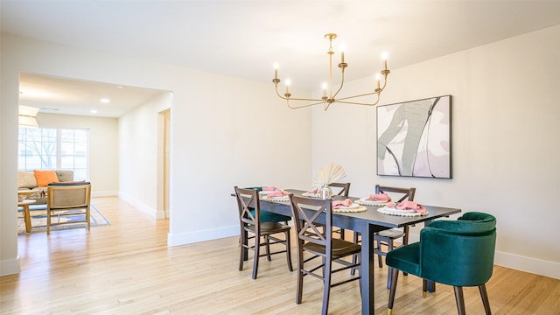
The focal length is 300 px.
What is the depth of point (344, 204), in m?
2.629
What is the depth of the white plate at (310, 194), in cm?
326.4
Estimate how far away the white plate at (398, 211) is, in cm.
237.7
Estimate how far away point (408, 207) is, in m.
2.455
